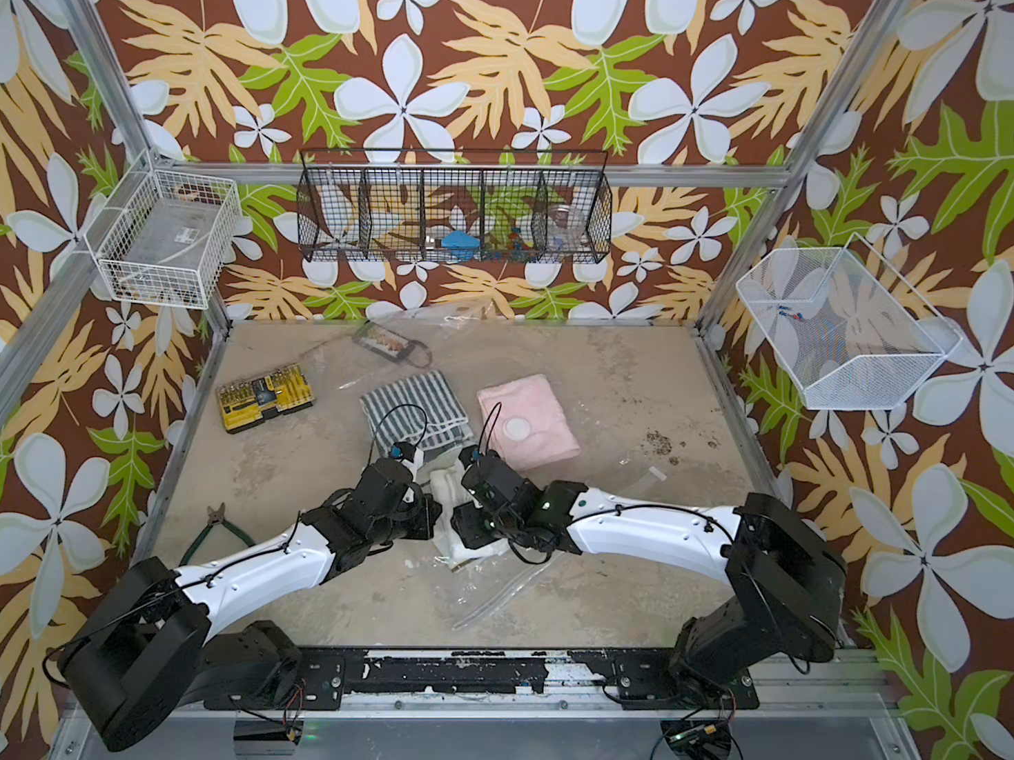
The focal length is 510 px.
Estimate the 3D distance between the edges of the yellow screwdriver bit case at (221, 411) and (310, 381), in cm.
18.8
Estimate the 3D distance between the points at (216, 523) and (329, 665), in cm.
32.2
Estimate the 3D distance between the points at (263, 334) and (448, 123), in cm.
65.9
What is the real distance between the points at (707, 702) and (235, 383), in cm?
98.1
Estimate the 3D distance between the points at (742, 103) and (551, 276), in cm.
46.6
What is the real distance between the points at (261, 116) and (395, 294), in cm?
46.0
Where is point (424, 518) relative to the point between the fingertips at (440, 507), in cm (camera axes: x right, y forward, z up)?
-2.4, -10.5, 1.2
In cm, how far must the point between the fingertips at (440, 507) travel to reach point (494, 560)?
13.5
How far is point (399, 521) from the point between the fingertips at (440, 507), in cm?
14.7
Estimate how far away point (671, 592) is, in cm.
84.4
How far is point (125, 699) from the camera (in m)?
0.415
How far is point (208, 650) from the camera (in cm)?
53.8
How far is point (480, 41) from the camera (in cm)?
78.5
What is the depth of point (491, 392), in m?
1.061
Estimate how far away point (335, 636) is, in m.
0.802
